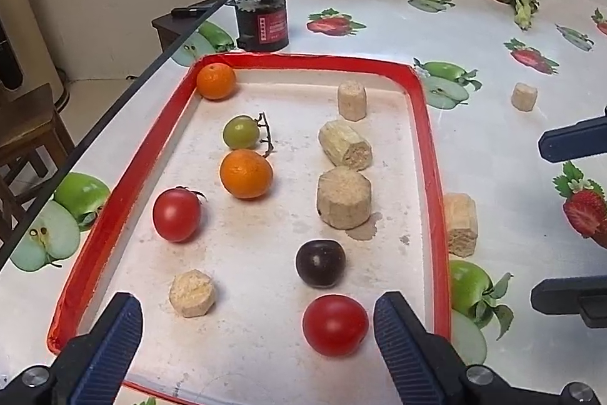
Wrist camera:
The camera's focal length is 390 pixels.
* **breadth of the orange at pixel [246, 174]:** 1.4in
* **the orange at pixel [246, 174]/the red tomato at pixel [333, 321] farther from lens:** the orange
